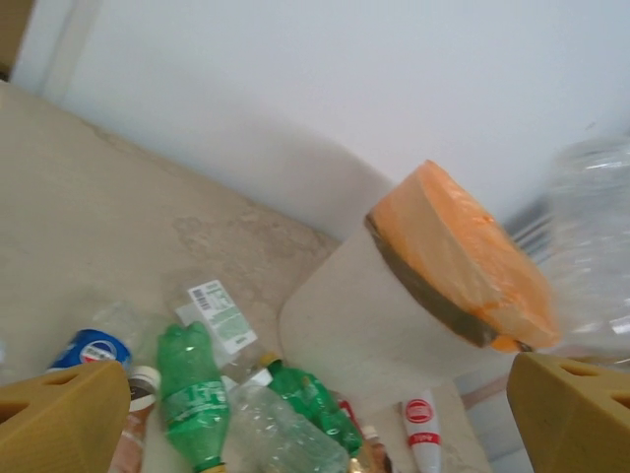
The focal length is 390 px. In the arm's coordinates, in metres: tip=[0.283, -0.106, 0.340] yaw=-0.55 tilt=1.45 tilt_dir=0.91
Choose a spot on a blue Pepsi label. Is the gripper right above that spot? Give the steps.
Blue Pepsi label: pixel (91, 345)
Going straight down, the gripper lands: below the picture
Error right in the picture ~ -0.025 m
Error up in the picture ~ 0.154 m
Picture right, in the arm's axes = (cos(yaw), sin(yaw)) = (cos(-0.55), sin(-0.55)) = (0.853, -0.523)
Picture up, in the arm's axes = (-sin(yaw), cos(yaw)) = (0.523, 0.853)
Move = error right * picture right + error up * picture up = -0.025 * (0.853, -0.523) + 0.154 * (0.523, 0.853) = (0.059, 0.144) m
Target = tip + move = (0.283, -0.106) + (0.059, 0.144) = (0.342, 0.038) m
Length of the move = sqrt(0.059**2 + 0.144**2) = 0.156 m
Lined up (within 0.02 m)? 0.156 >= 0.02, so no
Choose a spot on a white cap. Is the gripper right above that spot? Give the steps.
White cap: pixel (145, 373)
Going straight down, the gripper lands: below the picture
Error right in the picture ~ 0.032 m
Error up in the picture ~ 0.165 m
Picture right, in the arm's axes = (cos(yaw), sin(yaw)) = (cos(-0.55), sin(-0.55)) = (0.853, -0.523)
Picture up, in the arm's axes = (-sin(yaw), cos(yaw)) = (0.523, 0.853)
Move = error right * picture right + error up * picture up = 0.032 * (0.853, -0.523) + 0.165 * (0.523, 0.853) = (0.114, 0.124) m
Target = tip + move = (0.283, -0.106) + (0.114, 0.124) = (0.397, 0.018) m
Length of the move = sqrt(0.114**2 + 0.124**2) = 0.168 m
Lined up (within 0.02 m)? 0.168 >= 0.02, so no
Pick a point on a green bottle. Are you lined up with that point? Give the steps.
Green bottle: pixel (195, 409)
Going straight down, the gripper lands: below the picture
Error right in the picture ~ 0.082 m
Error up in the picture ~ 0.138 m
Picture right, in the arm's axes = (cos(yaw), sin(yaw)) = (cos(-0.55), sin(-0.55)) = (0.853, -0.523)
Picture up, in the arm's axes = (-sin(yaw), cos(yaw)) = (0.523, 0.853)
Move = error right * picture right + error up * picture up = 0.082 * (0.853, -0.523) + 0.138 * (0.523, 0.853) = (0.142, 0.075) m
Target = tip + move = (0.283, -0.106) + (0.142, 0.075) = (0.425, -0.031) m
Length of the move = sqrt(0.142**2 + 0.075**2) = 0.161 m
Lined up (within 0.02 m)? 0.161 >= 0.02, so no
